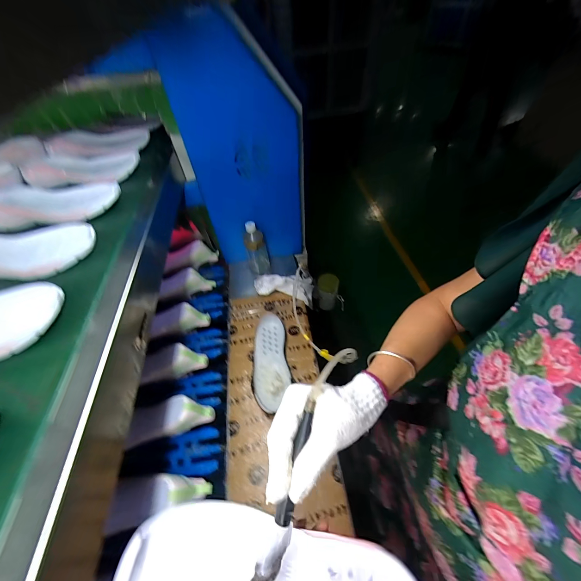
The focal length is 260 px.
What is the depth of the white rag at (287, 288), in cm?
83.4
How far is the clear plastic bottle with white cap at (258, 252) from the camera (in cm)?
86.3
